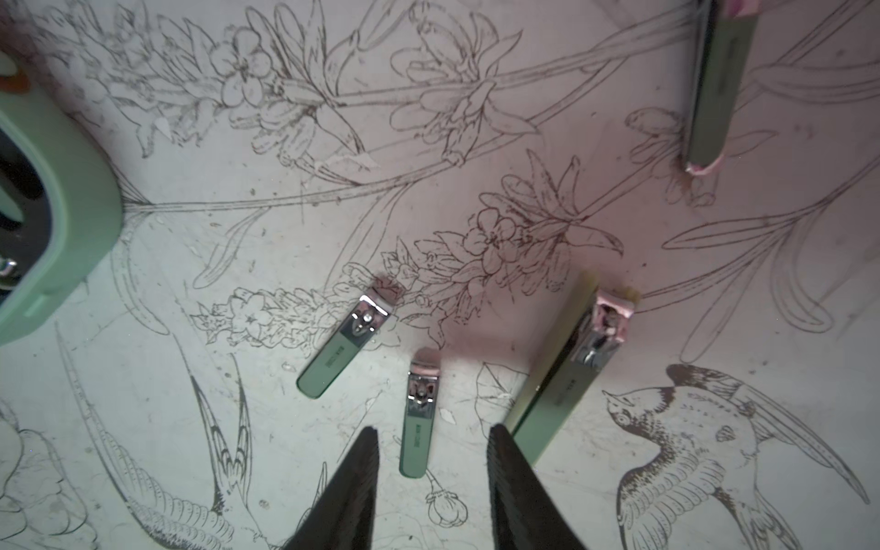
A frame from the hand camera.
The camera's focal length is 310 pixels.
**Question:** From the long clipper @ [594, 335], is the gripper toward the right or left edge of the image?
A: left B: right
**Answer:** A

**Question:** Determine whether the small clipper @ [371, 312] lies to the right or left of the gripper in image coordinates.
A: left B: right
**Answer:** A

